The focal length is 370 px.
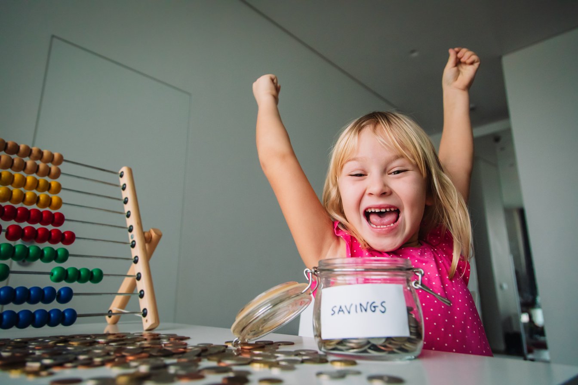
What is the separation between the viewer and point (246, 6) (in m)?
2.71

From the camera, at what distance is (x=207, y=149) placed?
2.20 m

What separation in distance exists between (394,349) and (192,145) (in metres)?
1.90

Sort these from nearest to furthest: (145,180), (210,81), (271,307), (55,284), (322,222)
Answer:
1. (271,307)
2. (322,222)
3. (55,284)
4. (145,180)
5. (210,81)

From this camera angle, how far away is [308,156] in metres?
3.00

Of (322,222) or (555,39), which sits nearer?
(322,222)

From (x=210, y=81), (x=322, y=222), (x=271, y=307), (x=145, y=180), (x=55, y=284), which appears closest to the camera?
(x=271, y=307)

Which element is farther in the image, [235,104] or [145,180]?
[235,104]

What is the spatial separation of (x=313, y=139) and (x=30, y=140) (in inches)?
80.4

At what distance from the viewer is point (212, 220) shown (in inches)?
83.6

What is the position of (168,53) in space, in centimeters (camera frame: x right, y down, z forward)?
(-69, -79, 211)

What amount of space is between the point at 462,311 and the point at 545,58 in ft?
11.0

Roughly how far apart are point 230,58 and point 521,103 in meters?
2.51

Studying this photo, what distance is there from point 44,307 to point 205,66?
62.8 inches

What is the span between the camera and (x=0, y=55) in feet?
4.80

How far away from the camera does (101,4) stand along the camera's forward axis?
1.84 m

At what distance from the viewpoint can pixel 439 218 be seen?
2.91ft

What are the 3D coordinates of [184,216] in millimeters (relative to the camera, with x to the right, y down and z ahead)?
(-560, 130, 1974)

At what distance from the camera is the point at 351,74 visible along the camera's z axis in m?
3.65

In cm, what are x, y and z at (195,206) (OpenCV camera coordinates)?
(-52, 8, 205)

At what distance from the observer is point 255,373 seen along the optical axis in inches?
12.8

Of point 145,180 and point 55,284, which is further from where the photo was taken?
point 145,180

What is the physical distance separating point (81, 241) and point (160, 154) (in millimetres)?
597
